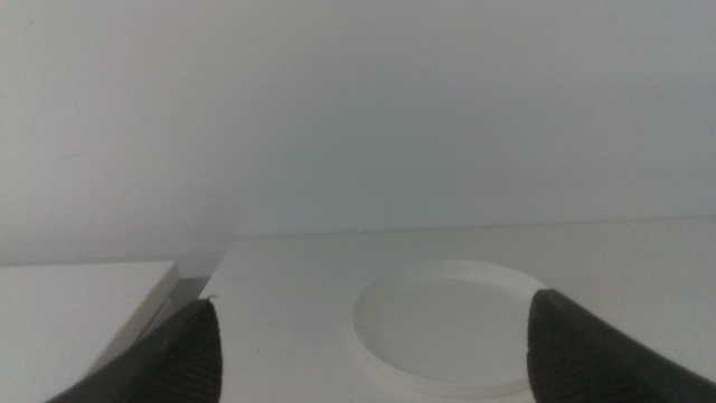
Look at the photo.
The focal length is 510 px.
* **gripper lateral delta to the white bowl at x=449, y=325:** right: 0.077 m
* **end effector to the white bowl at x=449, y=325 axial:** 0.280 m
